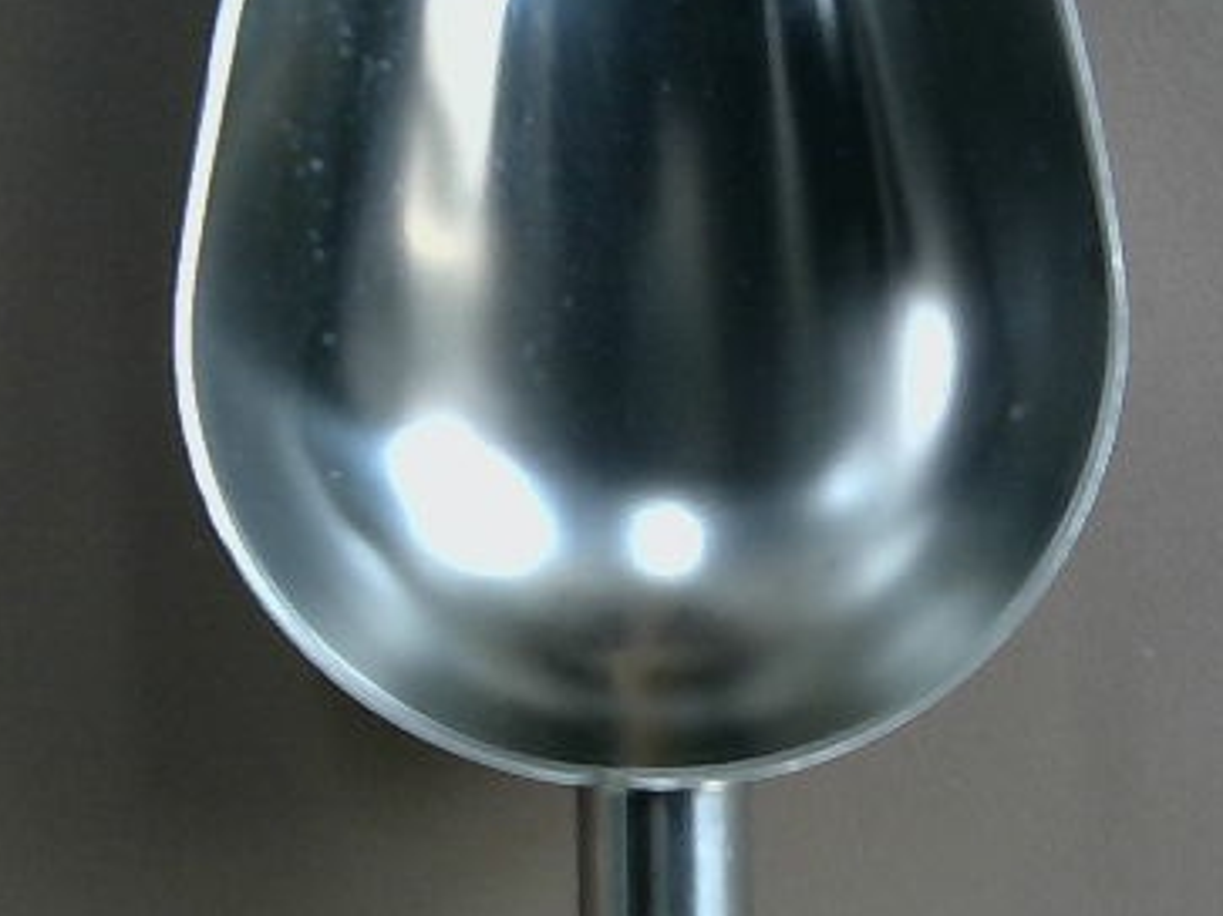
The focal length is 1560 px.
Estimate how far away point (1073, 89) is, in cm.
16.7
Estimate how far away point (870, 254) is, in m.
0.18
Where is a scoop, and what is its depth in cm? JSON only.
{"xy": [695, 513], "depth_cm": 17.7}
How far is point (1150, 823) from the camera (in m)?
0.21
